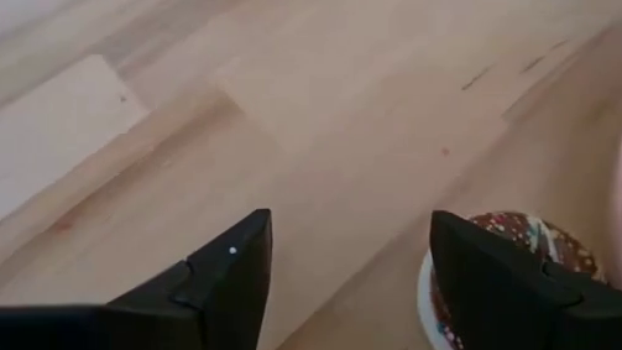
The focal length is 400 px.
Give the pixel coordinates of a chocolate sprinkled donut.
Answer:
(537, 239)

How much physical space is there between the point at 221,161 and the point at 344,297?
2.43 inches

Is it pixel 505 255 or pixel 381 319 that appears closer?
pixel 505 255

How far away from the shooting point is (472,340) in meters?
0.084

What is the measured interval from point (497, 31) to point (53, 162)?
17.6 centimetres

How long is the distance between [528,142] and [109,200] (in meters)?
0.146

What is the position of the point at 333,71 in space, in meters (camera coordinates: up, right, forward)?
(0.040, 0.009, 0.153)

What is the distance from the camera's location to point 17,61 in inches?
6.45

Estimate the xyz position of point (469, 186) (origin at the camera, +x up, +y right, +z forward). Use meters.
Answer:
(-0.004, 0.053, 0.133)

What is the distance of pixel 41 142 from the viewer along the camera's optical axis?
0.485ft

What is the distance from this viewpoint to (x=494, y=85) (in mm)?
147

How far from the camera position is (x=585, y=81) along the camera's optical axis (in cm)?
14.6

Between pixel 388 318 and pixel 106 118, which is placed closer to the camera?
pixel 388 318

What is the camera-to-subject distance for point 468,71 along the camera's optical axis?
0.493 feet

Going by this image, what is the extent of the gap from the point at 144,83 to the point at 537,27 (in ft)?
0.519

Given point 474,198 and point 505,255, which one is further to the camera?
point 474,198

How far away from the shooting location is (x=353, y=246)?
0.127 meters

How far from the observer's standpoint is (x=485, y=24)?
15.9cm
